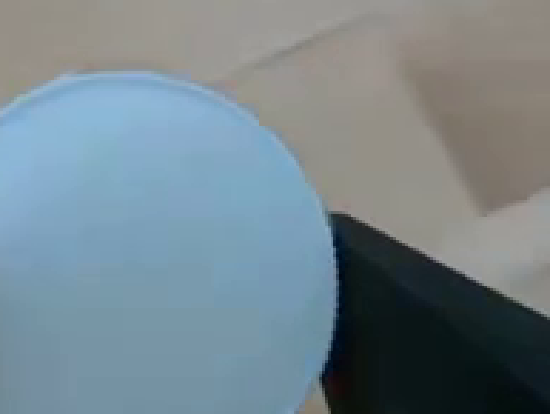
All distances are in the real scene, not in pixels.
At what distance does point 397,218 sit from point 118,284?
0.109 m

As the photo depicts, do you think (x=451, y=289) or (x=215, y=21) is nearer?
(x=451, y=289)

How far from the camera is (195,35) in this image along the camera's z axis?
19.7cm

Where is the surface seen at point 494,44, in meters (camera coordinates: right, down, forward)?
(0.044, -0.034, 0.205)

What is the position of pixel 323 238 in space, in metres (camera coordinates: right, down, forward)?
(0.004, 0.003, 0.100)

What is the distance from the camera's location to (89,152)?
98 millimetres

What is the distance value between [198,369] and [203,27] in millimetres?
115

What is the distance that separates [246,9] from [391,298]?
0.119 m

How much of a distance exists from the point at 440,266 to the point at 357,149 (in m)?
0.103

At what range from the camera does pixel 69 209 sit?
0.318 feet

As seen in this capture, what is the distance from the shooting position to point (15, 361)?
0.310ft

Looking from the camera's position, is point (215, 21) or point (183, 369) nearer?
point (183, 369)

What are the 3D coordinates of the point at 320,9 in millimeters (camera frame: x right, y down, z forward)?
(9, -42, 201)

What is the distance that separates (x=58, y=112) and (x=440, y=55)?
121mm

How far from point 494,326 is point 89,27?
133 millimetres

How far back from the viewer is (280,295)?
9.8 centimetres

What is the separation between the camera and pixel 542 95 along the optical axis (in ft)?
0.672

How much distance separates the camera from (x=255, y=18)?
0.199 meters

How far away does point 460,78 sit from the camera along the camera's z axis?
0.203 metres

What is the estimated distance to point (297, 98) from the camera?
0.198m
